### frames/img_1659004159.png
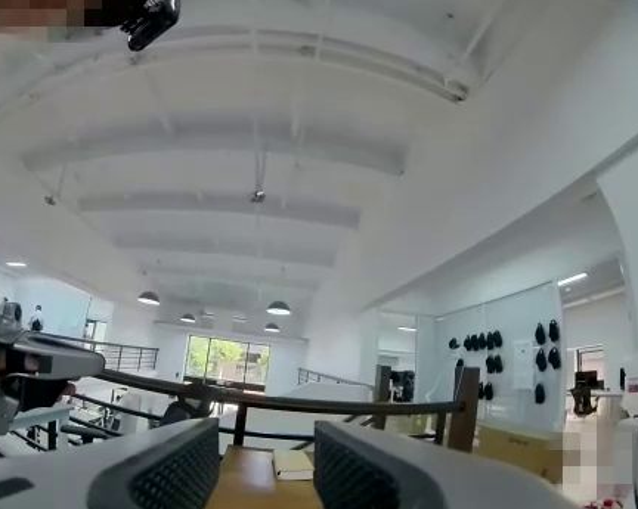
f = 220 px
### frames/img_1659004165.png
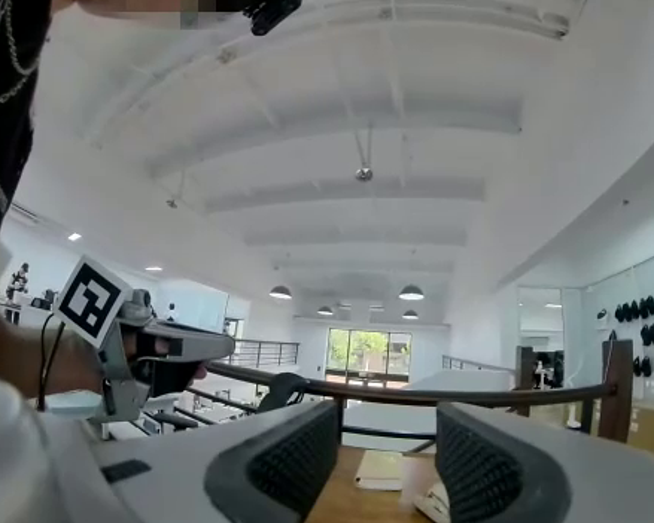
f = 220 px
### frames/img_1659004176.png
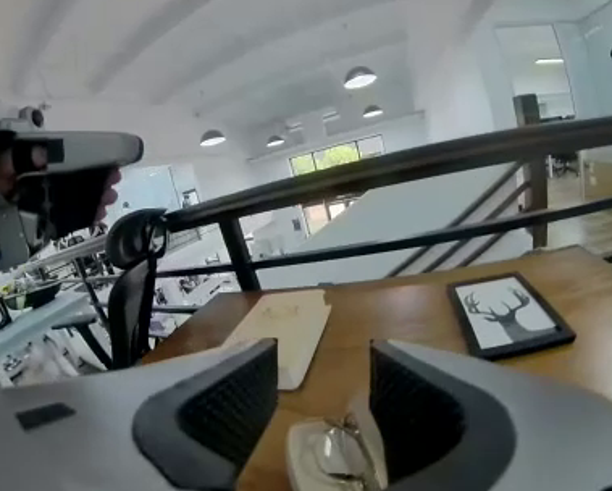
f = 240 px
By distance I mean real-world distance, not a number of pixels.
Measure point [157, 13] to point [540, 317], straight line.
About 420cm
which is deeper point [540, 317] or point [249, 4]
Point [249, 4]
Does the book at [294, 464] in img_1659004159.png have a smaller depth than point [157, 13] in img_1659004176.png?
Yes
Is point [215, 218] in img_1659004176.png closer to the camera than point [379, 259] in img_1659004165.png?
Yes
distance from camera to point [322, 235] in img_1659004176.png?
About 221cm
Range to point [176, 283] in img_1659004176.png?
About 535cm
